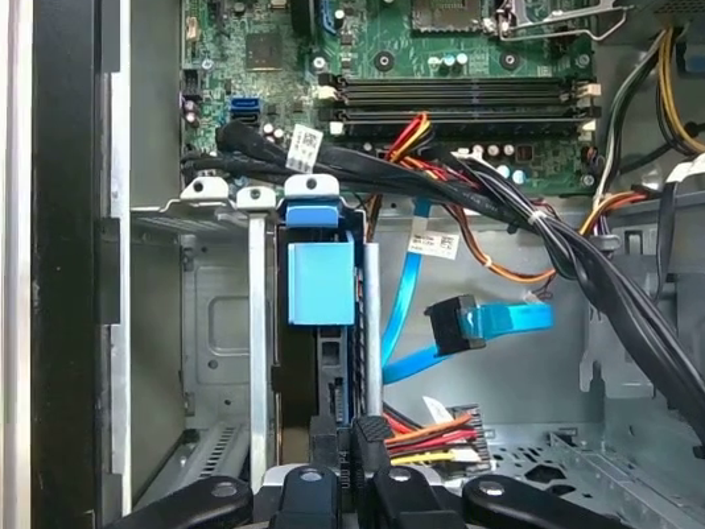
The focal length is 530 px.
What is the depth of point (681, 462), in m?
0.246
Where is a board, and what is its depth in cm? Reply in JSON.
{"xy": [243, 49], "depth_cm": 31.3}
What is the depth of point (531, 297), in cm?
32.0
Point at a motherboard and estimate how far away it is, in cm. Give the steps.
Location: (337, 25)
Edge pixels: (184, 56), (592, 56)
Size in the image = 592 − 184 = 408 px
Actual size ≈ 24.3 cm
Depth = focal length × actual size / size in the image = 530 × 24.3 / 408 = 31.6 cm
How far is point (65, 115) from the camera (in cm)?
15.2
